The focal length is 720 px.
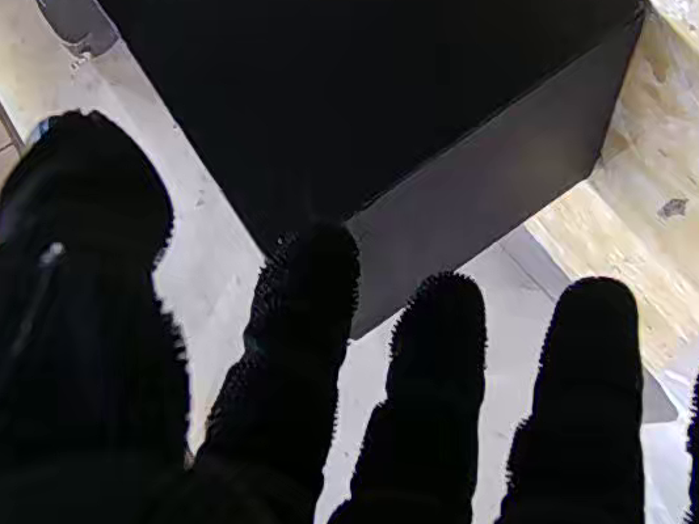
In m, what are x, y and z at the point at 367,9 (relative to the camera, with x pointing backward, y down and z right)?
(-0.245, -0.088, 0.006)

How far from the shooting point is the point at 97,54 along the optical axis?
72.0cm

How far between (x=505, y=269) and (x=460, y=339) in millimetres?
440

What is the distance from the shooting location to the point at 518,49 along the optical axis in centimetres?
22.8

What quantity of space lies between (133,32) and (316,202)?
0.329 feet

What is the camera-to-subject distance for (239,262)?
0.627 meters

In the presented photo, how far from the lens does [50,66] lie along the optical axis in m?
0.720

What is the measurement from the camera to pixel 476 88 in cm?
22.7

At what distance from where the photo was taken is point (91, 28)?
2.407 feet

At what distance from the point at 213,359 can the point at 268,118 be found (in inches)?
15.25

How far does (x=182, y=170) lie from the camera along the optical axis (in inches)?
26.41

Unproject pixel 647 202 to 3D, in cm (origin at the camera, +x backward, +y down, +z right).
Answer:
(-32.5, -2.7, 13.5)

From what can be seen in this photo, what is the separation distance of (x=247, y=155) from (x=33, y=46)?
607 mm

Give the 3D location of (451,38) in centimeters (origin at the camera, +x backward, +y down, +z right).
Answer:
(-23.5, -7.4, 3.4)

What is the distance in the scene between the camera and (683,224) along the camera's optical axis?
0.307 m

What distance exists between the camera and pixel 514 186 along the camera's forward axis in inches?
11.70
